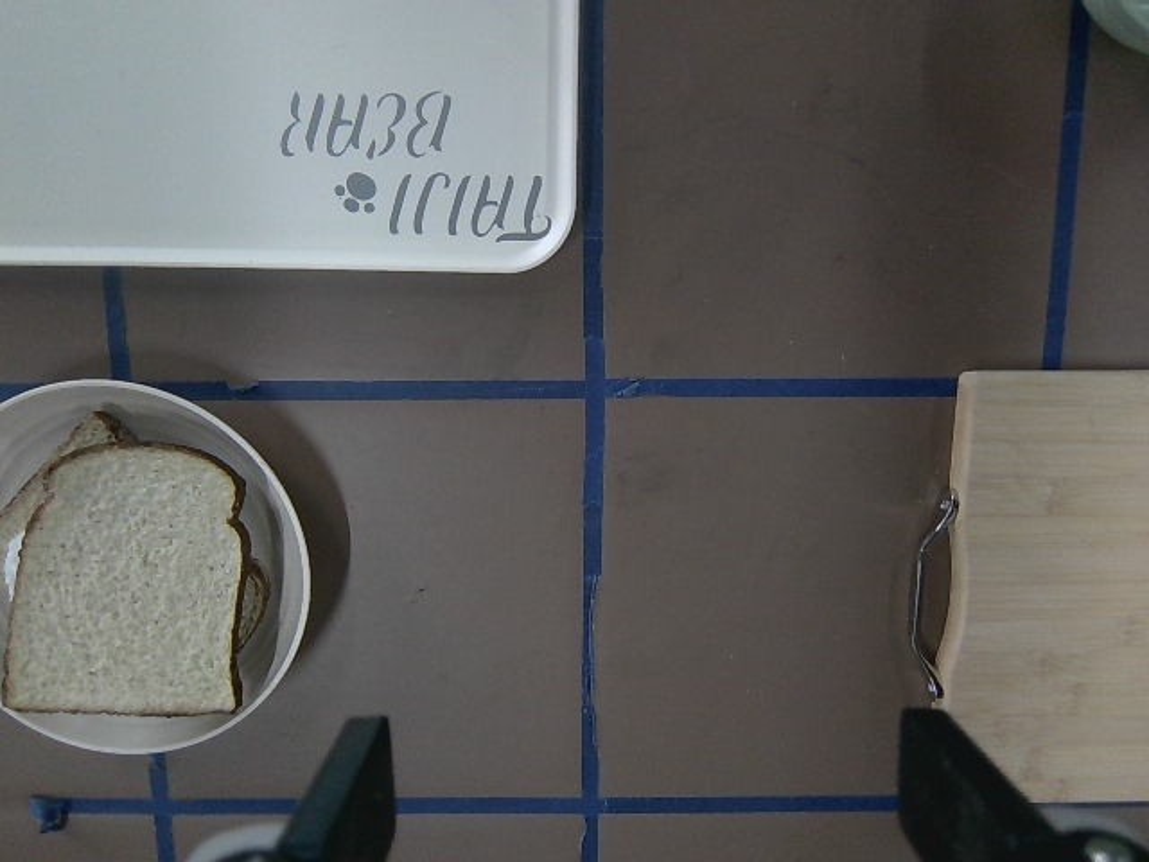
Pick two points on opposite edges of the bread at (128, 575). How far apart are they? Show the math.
Real size ≈ 13.3 cm
Edge pixels: (120, 712), (136, 443)
Apparent size = √((136 - 120)² + (712 - 443)²) = 269 px
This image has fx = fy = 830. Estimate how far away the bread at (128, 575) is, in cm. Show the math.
Distance = focal length · real size / apparent size = 830 · 13.3 / 269 = 41.0 cm
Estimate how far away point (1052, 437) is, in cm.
42.1
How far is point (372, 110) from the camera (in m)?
0.41
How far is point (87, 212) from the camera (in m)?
0.41
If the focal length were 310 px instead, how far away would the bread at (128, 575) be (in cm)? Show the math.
Distance = focal length · real size / apparent size = 310 · 13.3 / 269 = 15.3 cm
